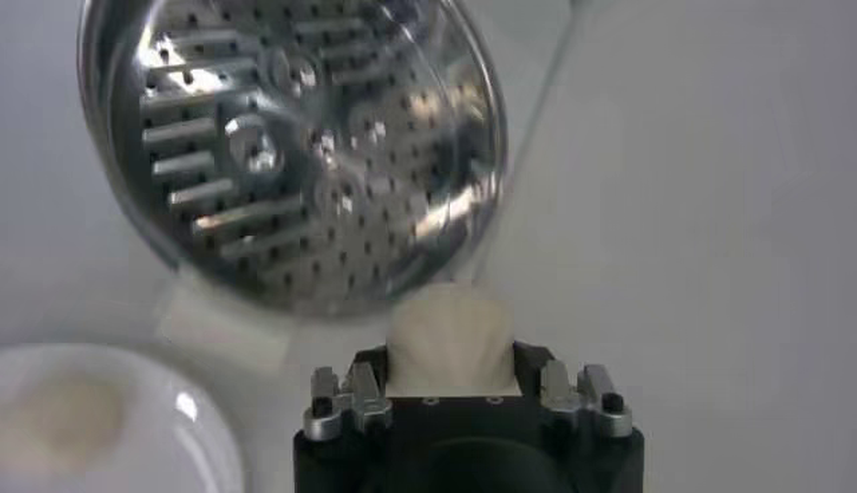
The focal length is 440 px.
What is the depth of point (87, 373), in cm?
38.2
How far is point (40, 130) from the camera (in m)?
0.39
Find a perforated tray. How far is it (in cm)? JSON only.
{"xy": [288, 148], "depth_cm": 35.8}
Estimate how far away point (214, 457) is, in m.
0.43
